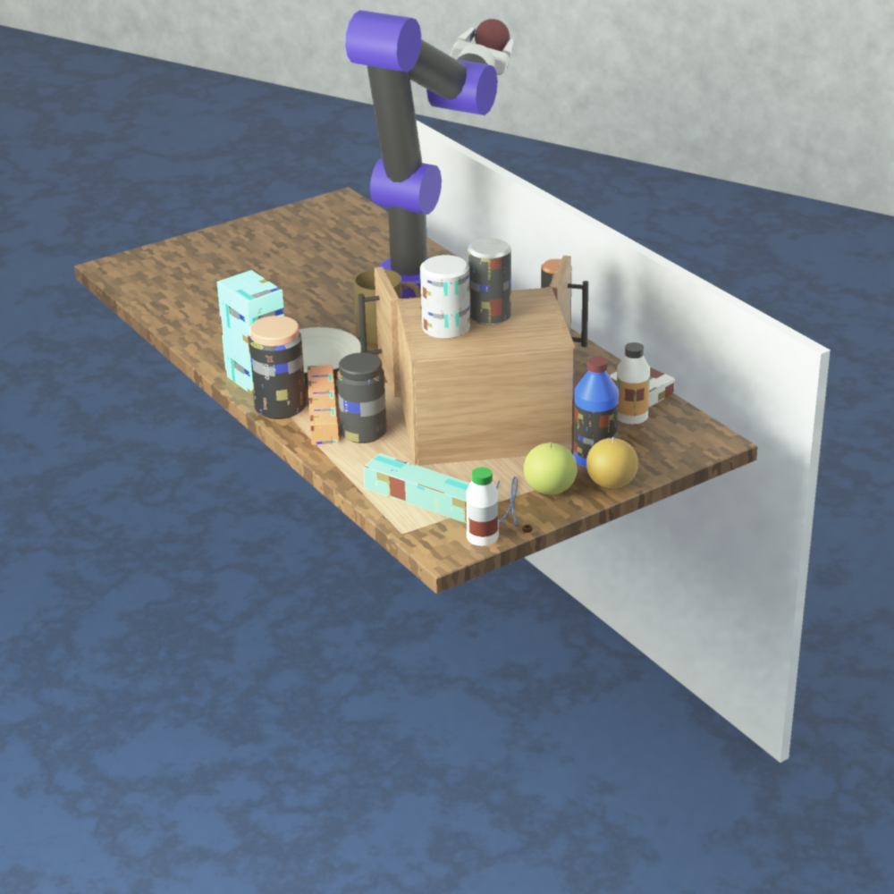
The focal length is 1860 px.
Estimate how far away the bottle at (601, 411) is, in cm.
283.4
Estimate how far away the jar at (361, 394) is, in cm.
295.5
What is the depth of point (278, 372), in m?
2.96
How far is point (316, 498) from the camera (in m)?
4.09
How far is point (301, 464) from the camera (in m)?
2.90
